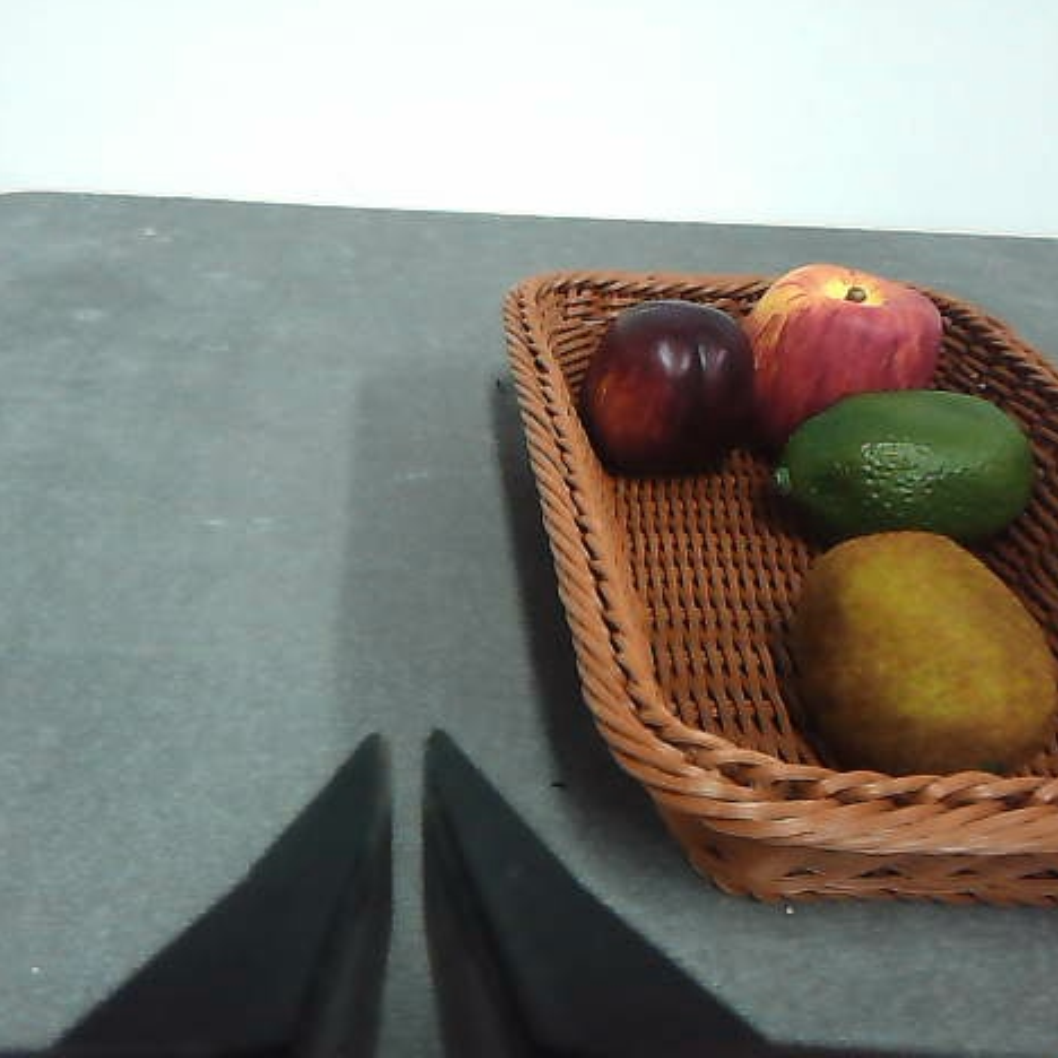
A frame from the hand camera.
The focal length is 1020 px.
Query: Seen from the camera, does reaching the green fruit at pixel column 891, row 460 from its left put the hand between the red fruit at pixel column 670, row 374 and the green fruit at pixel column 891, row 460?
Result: yes
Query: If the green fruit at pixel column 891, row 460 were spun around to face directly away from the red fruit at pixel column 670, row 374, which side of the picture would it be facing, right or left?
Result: right
